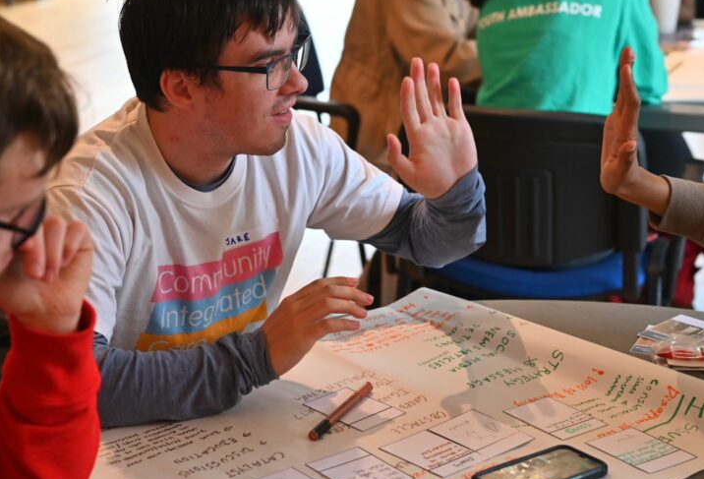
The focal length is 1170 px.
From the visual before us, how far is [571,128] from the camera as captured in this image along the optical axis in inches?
91.9

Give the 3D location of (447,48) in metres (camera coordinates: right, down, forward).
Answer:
(0.26, -0.51, 3.12)

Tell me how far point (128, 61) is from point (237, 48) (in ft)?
0.54

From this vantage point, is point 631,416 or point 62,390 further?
point 631,416

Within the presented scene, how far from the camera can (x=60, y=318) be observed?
1.14 meters

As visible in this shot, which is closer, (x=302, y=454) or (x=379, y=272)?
(x=302, y=454)

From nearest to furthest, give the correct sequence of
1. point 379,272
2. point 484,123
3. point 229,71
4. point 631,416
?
point 631,416 → point 229,71 → point 484,123 → point 379,272

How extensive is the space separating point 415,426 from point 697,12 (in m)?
3.79

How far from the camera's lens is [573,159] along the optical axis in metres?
2.38

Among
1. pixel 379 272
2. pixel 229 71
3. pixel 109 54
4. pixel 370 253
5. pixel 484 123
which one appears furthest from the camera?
pixel 109 54

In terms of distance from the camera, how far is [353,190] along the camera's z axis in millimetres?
1845

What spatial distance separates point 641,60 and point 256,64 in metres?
1.27

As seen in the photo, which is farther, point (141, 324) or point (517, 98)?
point (517, 98)

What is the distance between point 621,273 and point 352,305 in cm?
131

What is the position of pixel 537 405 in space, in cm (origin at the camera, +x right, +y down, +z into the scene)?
(22, 20, 138)

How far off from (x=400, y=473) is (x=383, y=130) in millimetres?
2032

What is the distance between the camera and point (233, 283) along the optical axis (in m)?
1.67

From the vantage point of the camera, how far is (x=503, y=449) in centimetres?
127

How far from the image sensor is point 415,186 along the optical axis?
1727 mm

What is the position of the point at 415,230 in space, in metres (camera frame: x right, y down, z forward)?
(0.10, -0.01, 1.84)

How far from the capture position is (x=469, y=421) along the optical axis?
1340 millimetres

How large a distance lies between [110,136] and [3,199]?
63cm

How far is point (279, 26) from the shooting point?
1.68 metres
